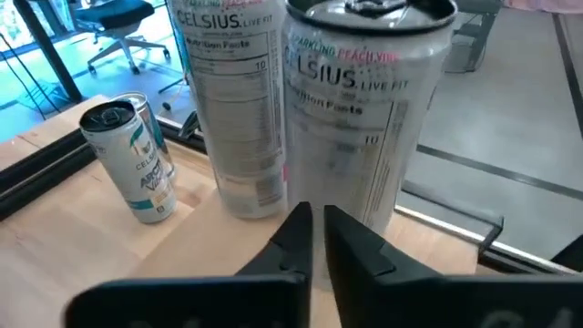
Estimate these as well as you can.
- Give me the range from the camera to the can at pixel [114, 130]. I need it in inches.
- The camera is 11.7 inches from the can at pixel [114, 130].
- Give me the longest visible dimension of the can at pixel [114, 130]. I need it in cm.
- It comes to about 16.0 centimetres.
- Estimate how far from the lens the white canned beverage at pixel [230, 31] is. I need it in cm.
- The depth is 12.8 centimetres.
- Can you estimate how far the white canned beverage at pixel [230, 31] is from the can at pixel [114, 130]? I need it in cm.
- The distance is about 23.1 centimetres.
